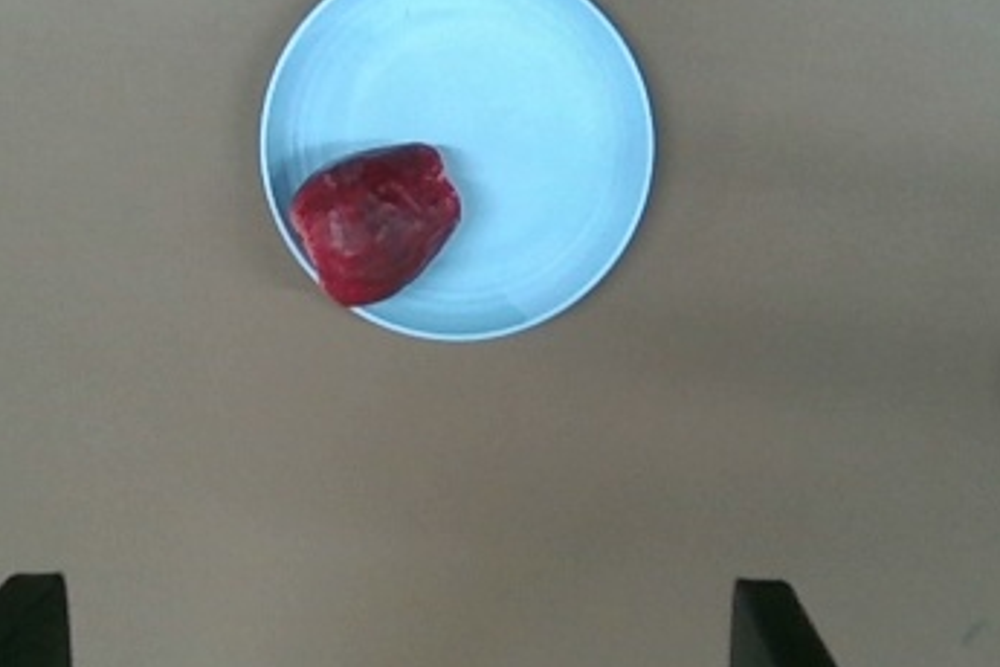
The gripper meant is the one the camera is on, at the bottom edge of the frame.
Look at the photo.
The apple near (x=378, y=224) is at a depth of 52.4 centimetres.
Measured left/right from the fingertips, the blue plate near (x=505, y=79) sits 2.8 centimetres to the right.
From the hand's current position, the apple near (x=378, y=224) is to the left.
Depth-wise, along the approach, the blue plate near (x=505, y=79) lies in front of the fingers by 43.0 centimetres.
